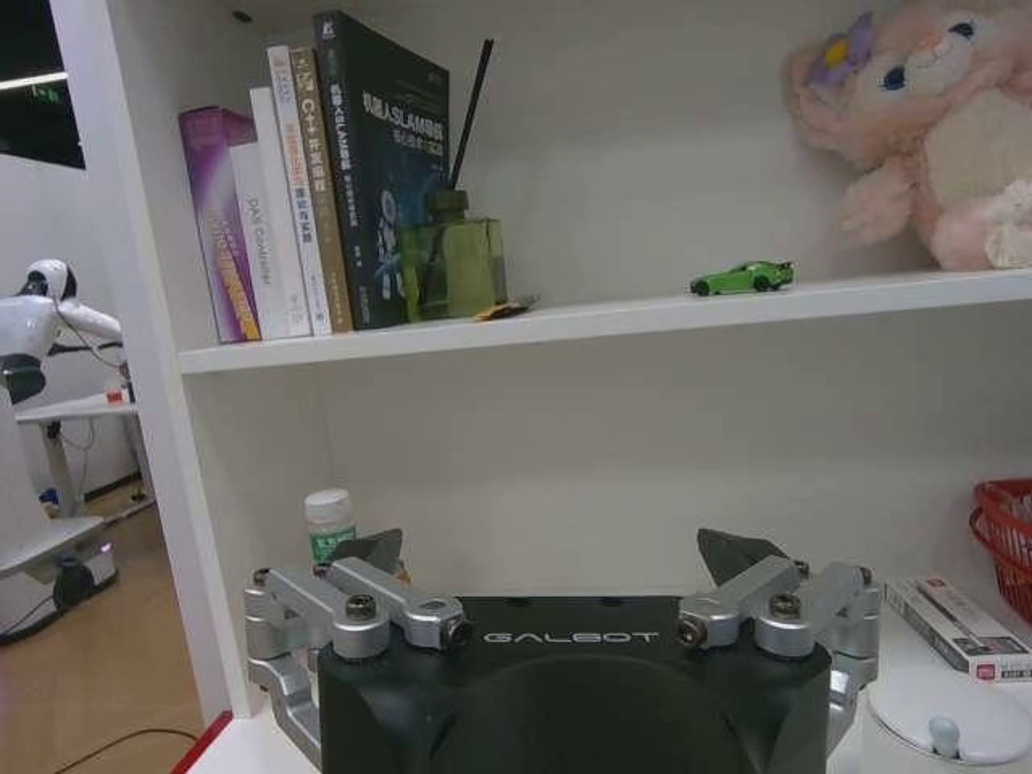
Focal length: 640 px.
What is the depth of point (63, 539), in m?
2.500
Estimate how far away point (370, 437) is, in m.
0.770
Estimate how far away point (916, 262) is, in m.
0.637
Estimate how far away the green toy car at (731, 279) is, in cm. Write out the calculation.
Actual span ~ 8.3 cm
Edges: (690, 283), (796, 273)
Span in the image = sqrt((796 - 690)**2 + (283 - 273)**2) = 106 px
Distance = focal length * actual span / span in the image = 640 * 8.3 / 106 = 50.1 cm
